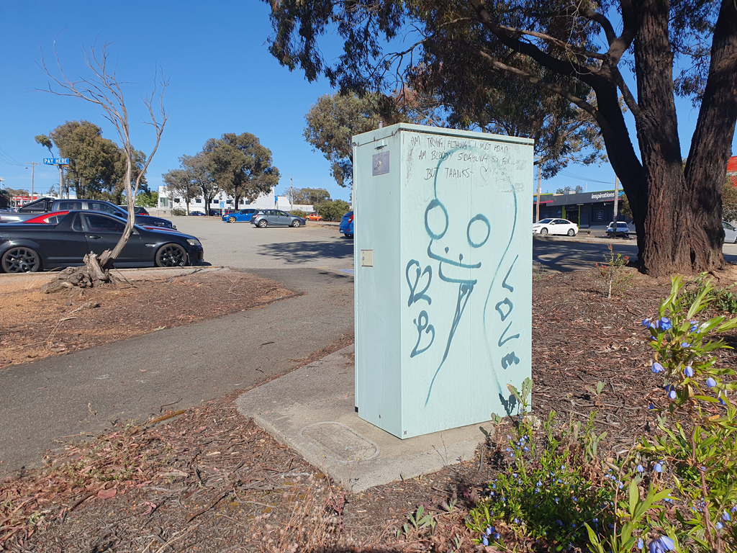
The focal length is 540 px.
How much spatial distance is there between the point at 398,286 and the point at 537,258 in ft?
47.6

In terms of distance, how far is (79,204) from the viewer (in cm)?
2070

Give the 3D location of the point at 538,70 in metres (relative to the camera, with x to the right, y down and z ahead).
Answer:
(4.03, -4.87, 12.69)

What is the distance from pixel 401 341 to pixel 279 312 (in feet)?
17.2

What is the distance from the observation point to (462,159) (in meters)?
3.54

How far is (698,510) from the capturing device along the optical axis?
1768 mm

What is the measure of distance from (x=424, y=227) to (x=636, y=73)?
651 cm

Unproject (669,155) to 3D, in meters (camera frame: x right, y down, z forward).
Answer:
(4.28, -1.71, 7.60)

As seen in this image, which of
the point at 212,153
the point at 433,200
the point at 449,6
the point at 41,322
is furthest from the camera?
the point at 212,153

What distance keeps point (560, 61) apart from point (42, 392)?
30.1 ft

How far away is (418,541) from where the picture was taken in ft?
7.95

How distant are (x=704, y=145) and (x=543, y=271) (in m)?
5.22

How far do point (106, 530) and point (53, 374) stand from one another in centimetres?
330

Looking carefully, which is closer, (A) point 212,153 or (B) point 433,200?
(B) point 433,200

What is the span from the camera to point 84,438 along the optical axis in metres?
3.80

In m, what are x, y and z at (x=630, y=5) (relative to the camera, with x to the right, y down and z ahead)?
(4.07, -4.20, 8.30)

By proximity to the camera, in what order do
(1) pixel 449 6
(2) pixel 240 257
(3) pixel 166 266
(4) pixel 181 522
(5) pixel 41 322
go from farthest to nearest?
1. (2) pixel 240 257
2. (3) pixel 166 266
3. (1) pixel 449 6
4. (5) pixel 41 322
5. (4) pixel 181 522

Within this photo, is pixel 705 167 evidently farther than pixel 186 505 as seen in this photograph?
Yes

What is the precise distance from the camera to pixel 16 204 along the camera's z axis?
254ft

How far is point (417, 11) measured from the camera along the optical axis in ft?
32.8

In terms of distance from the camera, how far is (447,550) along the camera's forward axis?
7.73ft

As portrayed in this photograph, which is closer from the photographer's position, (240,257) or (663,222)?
(663,222)

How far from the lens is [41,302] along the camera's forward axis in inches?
328
